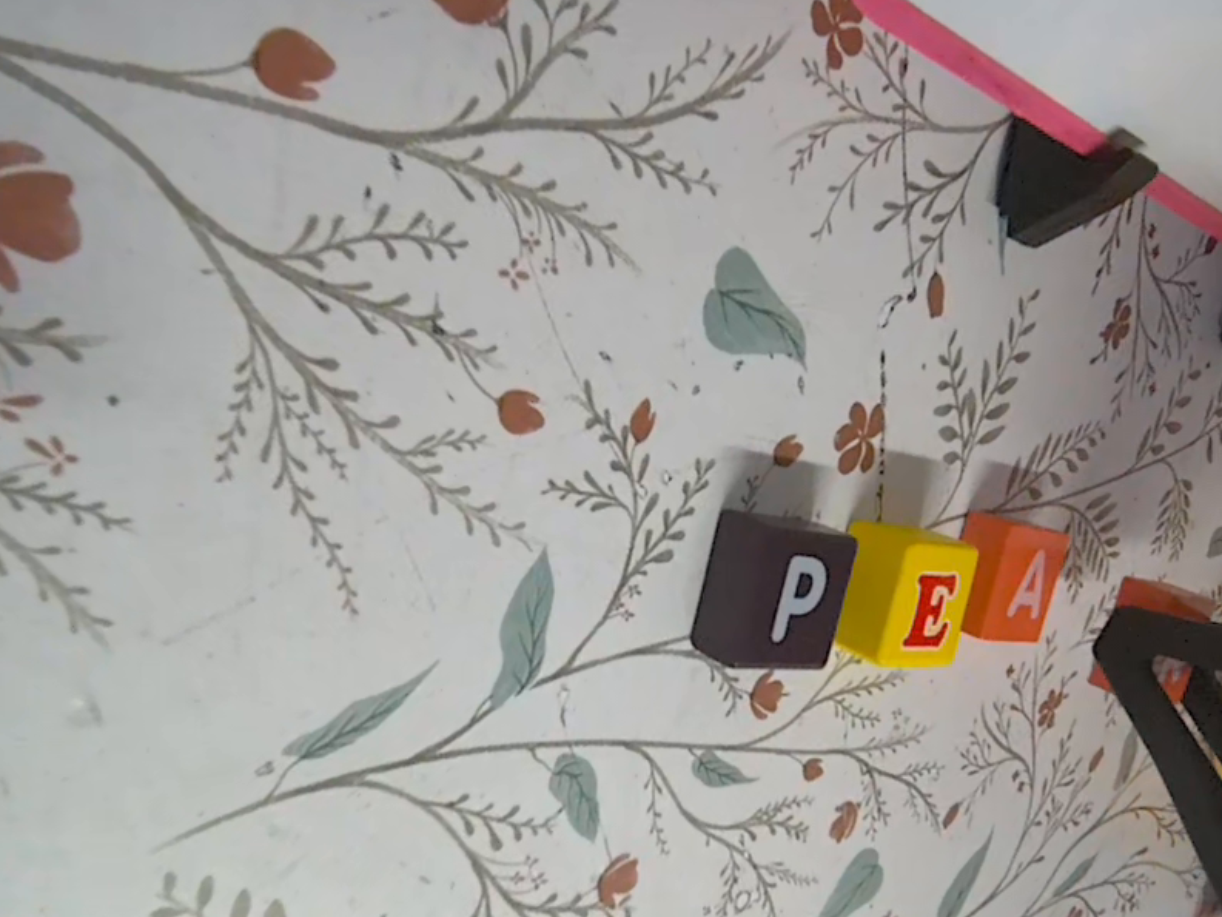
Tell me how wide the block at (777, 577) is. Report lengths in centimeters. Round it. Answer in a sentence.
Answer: From the image, the width of the block at (777, 577) is estimated at 3 centimeters.
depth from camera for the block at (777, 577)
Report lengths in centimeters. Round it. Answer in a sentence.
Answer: The block at (777, 577) is at a depth of 21 centimeters.
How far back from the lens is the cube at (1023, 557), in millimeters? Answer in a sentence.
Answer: The depth of the cube at (1023, 557) is 264 millimeters.
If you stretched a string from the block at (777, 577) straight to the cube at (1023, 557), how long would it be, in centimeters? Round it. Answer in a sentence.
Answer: distance from the block at (777, 577) to the cube at (1023, 557) is roughly 9 centimeters
